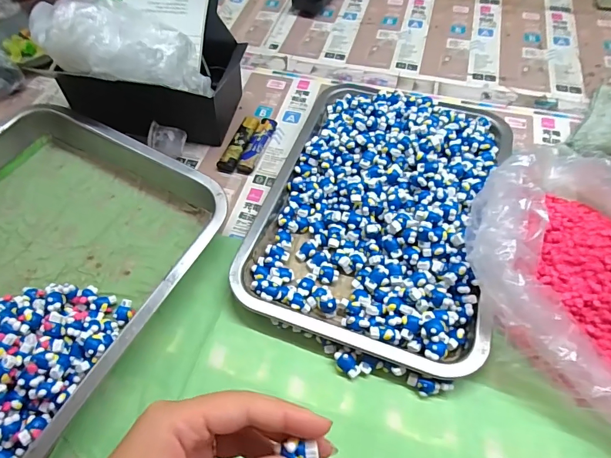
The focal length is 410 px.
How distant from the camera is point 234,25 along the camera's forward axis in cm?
60.3

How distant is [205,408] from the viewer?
0.632 ft

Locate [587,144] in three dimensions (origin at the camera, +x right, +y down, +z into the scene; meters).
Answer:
(0.287, -0.087, 0.453)

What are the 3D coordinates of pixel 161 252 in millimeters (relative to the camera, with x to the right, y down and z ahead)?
(-137, 22, 379)

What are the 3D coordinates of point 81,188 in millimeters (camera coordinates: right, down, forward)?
(-236, -43, 412)

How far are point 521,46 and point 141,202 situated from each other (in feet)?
1.76

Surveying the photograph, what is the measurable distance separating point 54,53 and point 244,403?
0.39 metres

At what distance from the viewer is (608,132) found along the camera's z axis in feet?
1.54

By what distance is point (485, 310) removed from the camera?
33.7 centimetres

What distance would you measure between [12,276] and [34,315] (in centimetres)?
7.2

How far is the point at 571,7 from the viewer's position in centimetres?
64.1

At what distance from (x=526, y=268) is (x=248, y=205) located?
246 mm

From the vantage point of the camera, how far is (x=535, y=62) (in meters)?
0.56

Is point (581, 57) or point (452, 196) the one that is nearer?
point (452, 196)

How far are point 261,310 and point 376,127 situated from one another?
22.7cm

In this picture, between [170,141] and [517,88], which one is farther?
[517,88]

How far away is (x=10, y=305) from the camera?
1.021ft

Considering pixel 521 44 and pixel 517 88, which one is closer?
pixel 517 88

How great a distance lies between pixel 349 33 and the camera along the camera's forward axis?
60.3 cm

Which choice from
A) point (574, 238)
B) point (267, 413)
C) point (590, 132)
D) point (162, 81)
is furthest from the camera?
point (590, 132)

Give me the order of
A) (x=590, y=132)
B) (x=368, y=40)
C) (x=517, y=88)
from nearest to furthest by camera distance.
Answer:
(x=590, y=132) < (x=517, y=88) < (x=368, y=40)

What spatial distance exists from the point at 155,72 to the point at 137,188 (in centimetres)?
11.8

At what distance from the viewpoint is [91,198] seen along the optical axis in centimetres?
40.6
